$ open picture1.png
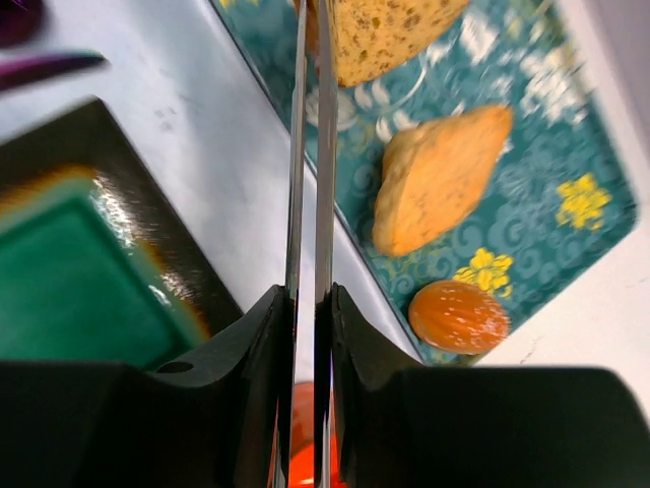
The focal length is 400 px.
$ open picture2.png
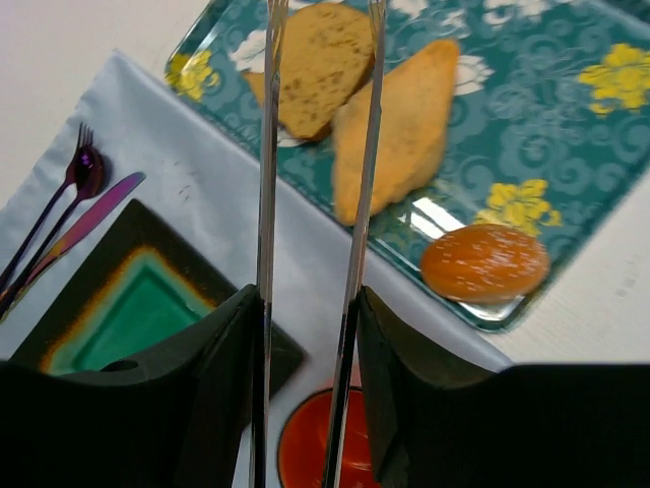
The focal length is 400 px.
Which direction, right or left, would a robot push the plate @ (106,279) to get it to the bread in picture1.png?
right

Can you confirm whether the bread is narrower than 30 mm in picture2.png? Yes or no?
No.

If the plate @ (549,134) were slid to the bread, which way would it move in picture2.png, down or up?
down

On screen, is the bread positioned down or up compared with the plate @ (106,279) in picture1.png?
up

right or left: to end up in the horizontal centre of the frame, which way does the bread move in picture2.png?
left

